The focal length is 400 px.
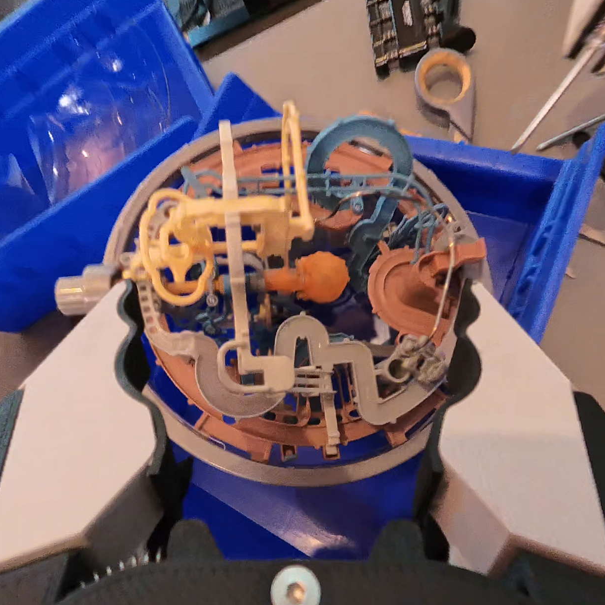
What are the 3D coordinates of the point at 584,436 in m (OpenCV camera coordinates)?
(0.052, 0.025, 0.073)

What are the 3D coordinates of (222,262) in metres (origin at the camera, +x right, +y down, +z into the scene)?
(-0.037, -0.018, 0.186)

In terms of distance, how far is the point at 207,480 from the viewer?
290mm

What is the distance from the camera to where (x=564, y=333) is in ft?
0.833

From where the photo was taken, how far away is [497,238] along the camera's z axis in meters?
0.280

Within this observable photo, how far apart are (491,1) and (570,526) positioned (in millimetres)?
407

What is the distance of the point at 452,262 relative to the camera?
0.192 m

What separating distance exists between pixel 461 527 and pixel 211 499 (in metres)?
0.258

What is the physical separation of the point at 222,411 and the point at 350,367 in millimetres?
63

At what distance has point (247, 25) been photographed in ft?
4.894

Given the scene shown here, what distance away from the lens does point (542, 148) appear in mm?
288

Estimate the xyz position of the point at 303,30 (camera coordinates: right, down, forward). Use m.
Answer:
(0.001, -0.254, 0.385)

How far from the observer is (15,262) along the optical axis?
11.82 inches

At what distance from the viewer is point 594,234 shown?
0.861ft

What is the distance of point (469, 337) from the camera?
99 millimetres

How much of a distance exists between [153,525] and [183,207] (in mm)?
113
